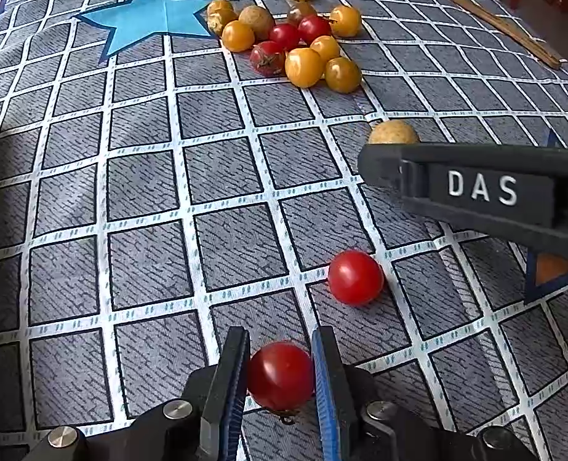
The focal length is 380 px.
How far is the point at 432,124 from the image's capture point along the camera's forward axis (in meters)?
0.214

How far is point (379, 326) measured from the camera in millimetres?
145

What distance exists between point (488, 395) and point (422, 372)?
0.033m

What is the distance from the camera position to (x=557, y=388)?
0.129 metres

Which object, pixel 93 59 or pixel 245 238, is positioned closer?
pixel 245 238

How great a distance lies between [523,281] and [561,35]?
2734 millimetres

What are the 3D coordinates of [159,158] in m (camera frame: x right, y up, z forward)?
(-0.062, 0.036, 0.179)

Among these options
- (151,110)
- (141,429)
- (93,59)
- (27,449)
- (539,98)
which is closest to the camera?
(141,429)

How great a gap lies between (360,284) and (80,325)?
0.362 feet

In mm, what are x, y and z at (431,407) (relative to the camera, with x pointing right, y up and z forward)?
(57, -68, 127)

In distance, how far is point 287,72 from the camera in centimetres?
21.1

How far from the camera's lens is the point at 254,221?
0.165 m

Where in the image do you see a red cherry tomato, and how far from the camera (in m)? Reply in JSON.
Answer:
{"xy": [280, 376], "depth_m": 0.105}

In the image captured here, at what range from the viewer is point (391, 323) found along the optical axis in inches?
5.73

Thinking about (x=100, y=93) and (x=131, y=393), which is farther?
(x=100, y=93)

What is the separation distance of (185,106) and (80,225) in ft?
0.292

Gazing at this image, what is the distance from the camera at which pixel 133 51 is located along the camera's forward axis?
0.752 feet

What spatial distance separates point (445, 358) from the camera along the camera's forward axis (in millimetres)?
138
